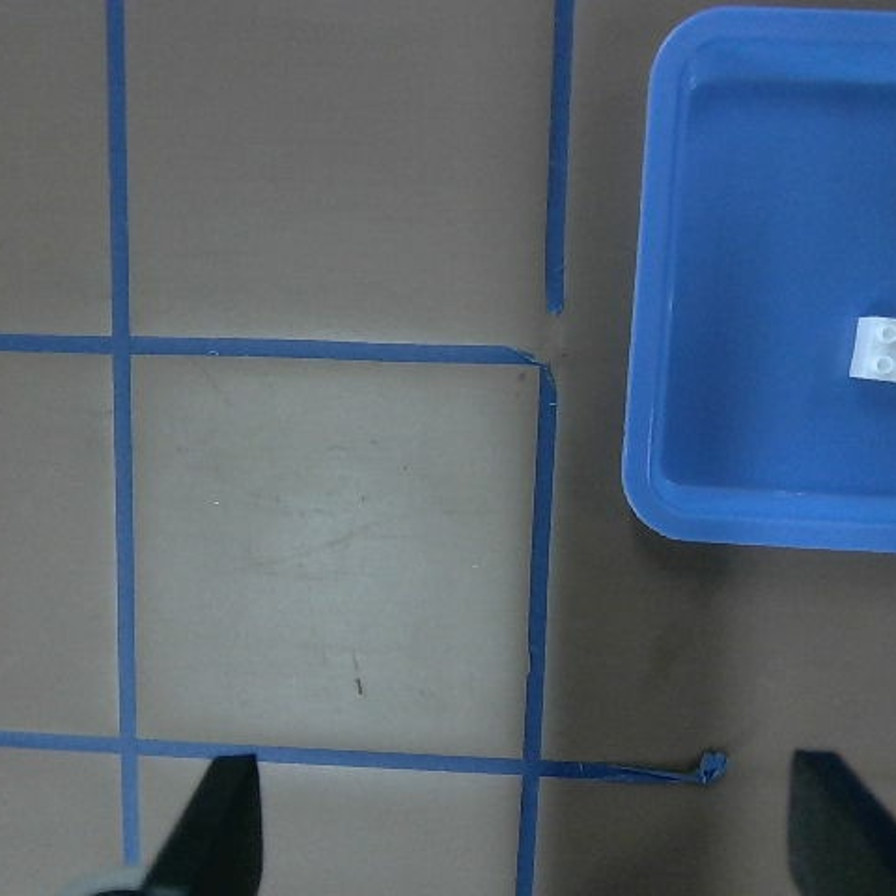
* **jaw alignment to the blue tray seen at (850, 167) (centimetres; positive means right and down):** (19.2, -17.5)
* **the blue tray along-axis distance ahead of gripper (centimetres):** 31.3
